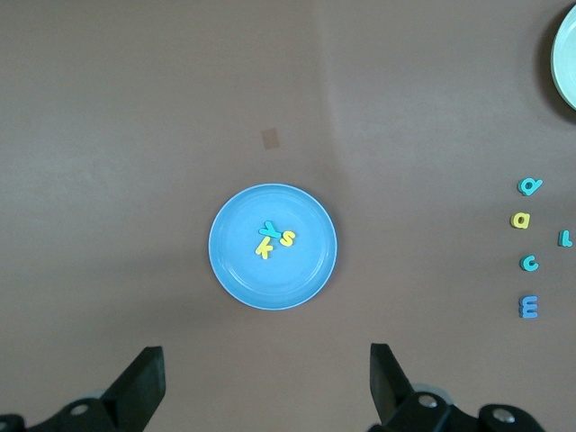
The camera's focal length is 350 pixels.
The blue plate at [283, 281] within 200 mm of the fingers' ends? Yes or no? No
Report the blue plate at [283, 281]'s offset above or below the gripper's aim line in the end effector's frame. 71 mm down
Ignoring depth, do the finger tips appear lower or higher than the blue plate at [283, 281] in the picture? Lower
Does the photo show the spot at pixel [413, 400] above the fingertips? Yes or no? No
